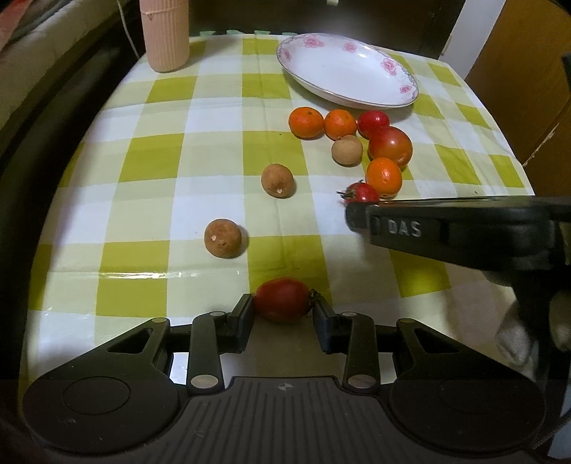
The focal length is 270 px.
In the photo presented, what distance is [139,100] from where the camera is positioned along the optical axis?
239 millimetres

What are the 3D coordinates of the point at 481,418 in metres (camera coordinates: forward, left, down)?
(0.038, -0.044, 0.040)

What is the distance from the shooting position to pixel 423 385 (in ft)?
0.177

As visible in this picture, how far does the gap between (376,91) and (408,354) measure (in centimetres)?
32.2

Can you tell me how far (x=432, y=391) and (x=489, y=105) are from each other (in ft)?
3.366

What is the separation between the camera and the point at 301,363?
15.5cm

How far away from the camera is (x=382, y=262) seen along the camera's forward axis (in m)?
0.195

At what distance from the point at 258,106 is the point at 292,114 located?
4.9 cm

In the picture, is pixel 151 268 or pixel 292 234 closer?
pixel 151 268

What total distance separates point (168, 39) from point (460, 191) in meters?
0.374

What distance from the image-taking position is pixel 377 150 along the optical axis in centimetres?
21.8

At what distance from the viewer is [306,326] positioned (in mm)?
166

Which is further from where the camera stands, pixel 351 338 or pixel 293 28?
pixel 293 28

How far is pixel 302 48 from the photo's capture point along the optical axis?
0.290m

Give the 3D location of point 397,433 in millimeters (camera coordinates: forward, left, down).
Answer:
(41, -23, 40)

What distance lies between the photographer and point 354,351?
0.076 m

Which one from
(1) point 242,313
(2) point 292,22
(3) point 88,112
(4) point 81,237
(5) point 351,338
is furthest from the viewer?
(2) point 292,22

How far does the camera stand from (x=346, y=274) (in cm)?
18.7

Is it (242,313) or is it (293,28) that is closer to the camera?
(242,313)

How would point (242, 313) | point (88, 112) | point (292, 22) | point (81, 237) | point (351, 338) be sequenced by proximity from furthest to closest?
point (292, 22) > point (88, 112) > point (81, 237) > point (242, 313) > point (351, 338)

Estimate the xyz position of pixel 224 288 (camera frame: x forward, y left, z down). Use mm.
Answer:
(169, 39, 30)

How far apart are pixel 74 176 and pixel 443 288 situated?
0.341 m
